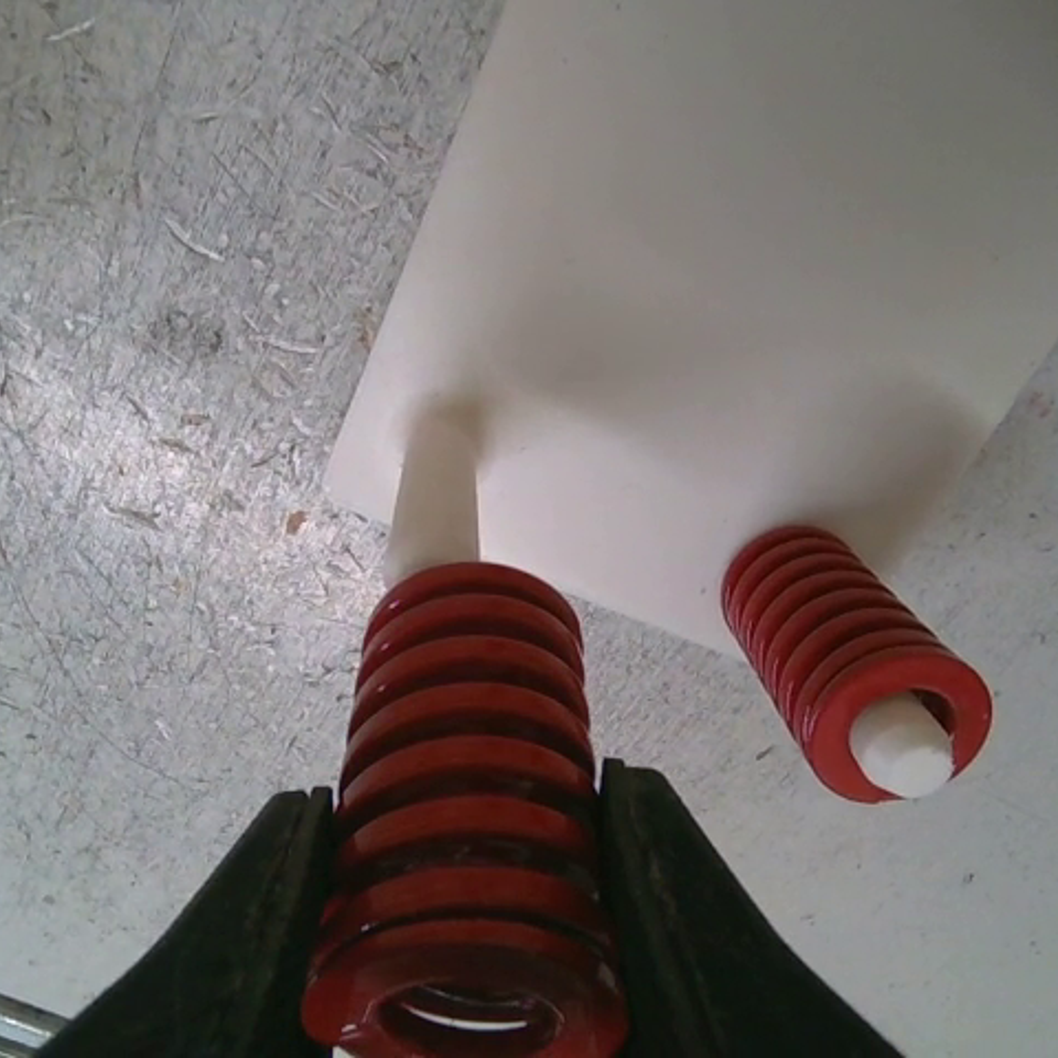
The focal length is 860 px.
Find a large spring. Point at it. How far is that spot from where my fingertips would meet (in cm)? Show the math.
Where the fingertips would meet: pixel (449, 820), depth ≈ 9.6 cm
Large spring: pixel (832, 640), depth ≈ 14.1 cm
Forward = object depth - fingertip depth = 14.1 - 9.6 = 4.5 cm
Right of the fingertips ≈ 6.4 cm
Down from the fingertips ≈ -1.4 cm
Distance = √(forward² + right² + down²) = √(4.5² + 6.4² + (-1.4)²) = 7.9 cm
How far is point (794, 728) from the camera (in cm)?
14.3
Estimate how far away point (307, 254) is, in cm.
17.1
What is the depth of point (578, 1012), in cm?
7.8
